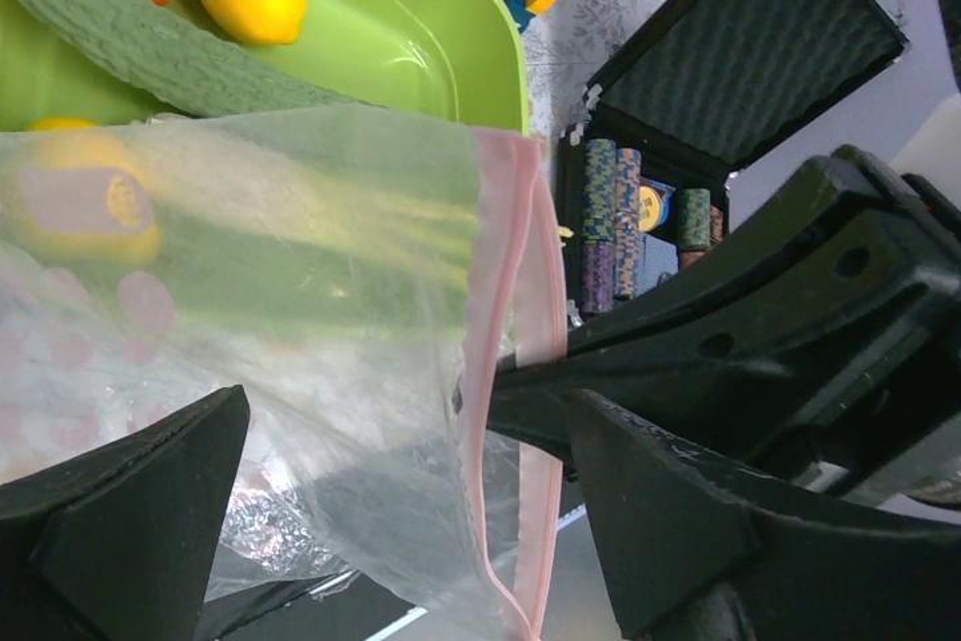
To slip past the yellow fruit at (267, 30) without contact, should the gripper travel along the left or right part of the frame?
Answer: right
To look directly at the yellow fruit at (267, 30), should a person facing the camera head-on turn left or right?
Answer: right
